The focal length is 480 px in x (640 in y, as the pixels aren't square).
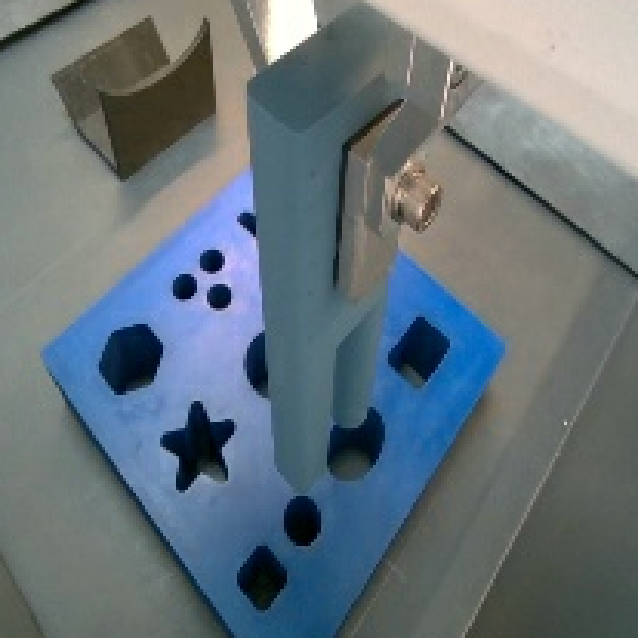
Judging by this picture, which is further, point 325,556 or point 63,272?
point 63,272

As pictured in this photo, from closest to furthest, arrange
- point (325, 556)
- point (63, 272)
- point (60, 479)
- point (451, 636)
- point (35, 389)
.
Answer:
point (325, 556) < point (451, 636) < point (60, 479) < point (35, 389) < point (63, 272)

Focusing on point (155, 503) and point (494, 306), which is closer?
point (155, 503)

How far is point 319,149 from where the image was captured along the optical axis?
109 millimetres

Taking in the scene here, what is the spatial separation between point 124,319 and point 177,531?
0.401 feet

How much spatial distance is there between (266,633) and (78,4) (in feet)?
1.956

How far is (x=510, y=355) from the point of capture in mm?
404

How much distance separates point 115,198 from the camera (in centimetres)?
44.9

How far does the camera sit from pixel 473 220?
471 millimetres

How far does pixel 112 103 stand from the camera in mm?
414

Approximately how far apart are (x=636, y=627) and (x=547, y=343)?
22.7cm

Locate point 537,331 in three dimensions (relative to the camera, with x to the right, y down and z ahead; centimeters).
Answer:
(18.6, 0.8, 41.8)

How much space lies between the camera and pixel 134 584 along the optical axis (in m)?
0.301

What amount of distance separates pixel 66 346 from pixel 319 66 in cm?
27.2

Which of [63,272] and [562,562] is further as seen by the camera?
[63,272]

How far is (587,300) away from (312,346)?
0.372 m

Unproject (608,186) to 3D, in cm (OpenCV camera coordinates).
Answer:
(27.1, -9.3, 46.3)

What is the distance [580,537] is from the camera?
11.01 inches

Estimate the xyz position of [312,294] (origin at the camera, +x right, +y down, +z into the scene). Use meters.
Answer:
(-0.002, -0.005, 0.138)

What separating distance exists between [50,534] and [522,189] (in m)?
0.474

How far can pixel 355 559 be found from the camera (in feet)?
0.891

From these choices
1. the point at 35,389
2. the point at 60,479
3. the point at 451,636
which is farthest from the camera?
the point at 35,389

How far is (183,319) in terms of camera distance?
33.4 centimetres
